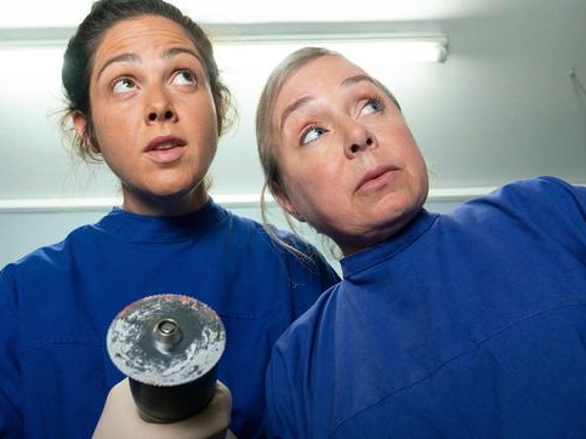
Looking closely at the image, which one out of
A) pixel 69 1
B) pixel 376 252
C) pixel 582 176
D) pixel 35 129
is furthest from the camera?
pixel 582 176

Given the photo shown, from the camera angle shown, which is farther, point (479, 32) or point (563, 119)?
point (563, 119)

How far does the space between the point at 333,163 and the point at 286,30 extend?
152 centimetres

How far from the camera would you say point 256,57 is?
2.34 metres

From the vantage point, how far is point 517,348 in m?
0.79

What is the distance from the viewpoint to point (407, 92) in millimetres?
2738

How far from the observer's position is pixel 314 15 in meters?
2.34

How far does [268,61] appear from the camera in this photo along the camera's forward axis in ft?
7.77

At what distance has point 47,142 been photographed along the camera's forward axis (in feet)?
9.23

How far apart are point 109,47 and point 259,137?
423 mm

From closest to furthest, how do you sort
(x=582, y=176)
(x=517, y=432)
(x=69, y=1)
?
(x=517, y=432), (x=69, y=1), (x=582, y=176)

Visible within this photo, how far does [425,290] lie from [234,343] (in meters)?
0.41

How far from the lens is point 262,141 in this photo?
1.31 m

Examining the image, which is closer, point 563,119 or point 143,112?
point 143,112

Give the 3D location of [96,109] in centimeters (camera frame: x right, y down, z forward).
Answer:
(-45, -25, 113)

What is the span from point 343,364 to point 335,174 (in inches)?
15.1

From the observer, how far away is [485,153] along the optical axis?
10.3 feet

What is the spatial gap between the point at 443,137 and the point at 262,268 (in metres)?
2.14

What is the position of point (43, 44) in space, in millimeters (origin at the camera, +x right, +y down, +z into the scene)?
(-1116, -783, 2218)

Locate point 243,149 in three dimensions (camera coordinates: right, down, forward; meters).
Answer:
(-0.30, -0.42, 2.99)

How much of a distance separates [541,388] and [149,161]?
2.68 feet

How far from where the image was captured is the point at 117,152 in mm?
1069
